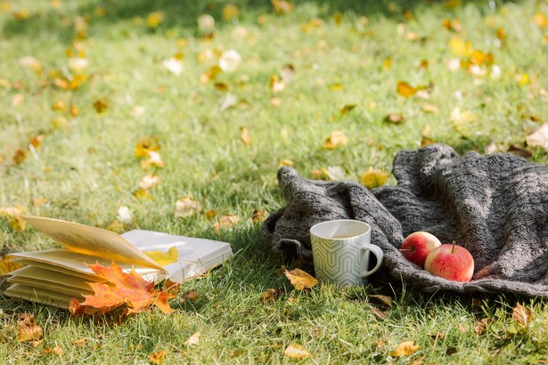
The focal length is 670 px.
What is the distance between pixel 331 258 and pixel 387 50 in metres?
2.46

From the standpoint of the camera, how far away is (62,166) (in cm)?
319

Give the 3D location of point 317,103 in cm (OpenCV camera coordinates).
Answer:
(23, -42, 352)

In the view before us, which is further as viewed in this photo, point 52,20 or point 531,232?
point 52,20

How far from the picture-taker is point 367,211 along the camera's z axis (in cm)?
207

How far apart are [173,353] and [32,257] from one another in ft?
1.96

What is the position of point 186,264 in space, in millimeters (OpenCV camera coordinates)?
(-268, 253, 2047)

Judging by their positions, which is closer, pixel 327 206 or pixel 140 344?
pixel 140 344

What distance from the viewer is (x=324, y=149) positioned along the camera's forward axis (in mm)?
2965

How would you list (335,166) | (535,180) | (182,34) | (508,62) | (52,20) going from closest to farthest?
(535,180) < (335,166) < (508,62) < (182,34) < (52,20)

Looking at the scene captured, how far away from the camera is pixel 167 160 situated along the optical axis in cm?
308

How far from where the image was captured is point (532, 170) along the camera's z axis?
6.85 feet

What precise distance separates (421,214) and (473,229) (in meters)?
0.24

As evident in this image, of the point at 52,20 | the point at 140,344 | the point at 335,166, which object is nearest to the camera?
the point at 140,344

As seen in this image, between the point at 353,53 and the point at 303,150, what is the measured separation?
4.49 ft

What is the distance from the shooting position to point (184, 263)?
2.06 metres

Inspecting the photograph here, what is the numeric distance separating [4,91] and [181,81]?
120 cm

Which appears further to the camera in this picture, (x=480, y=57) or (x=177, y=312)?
(x=480, y=57)

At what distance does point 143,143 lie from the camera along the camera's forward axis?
3.28 m

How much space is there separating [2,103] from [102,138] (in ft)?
3.45

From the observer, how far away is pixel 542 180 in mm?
2013

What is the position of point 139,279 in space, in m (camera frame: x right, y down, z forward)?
(-0.38, 0.27, 1.87)

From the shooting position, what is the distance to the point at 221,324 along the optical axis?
1.81 m
